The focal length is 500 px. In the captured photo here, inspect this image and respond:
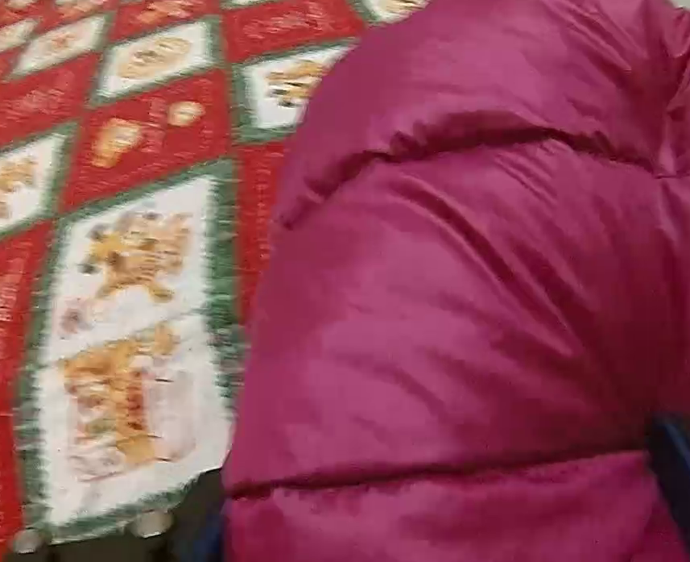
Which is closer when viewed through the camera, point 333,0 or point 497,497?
point 497,497

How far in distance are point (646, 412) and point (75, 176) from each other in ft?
0.805

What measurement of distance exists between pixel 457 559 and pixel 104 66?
325 millimetres

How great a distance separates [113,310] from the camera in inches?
6.57

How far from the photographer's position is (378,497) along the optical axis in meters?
0.070

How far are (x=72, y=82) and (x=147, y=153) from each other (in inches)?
4.56

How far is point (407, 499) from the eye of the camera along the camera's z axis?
69 millimetres

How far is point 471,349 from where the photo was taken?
0.254ft

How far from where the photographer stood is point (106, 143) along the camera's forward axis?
0.227 meters

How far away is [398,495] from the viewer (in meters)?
0.070

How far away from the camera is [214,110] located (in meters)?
0.238

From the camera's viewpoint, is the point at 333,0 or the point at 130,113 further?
the point at 333,0

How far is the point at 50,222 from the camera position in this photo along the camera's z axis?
19.6 centimetres

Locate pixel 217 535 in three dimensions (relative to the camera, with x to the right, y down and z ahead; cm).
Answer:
(-2.5, 4.3, 7.7)

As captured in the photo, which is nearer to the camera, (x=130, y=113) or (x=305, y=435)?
(x=305, y=435)

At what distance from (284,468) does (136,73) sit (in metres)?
0.273

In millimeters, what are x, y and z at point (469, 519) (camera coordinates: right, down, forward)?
(17, 37, 68)

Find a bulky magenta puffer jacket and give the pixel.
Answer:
(505, 293)
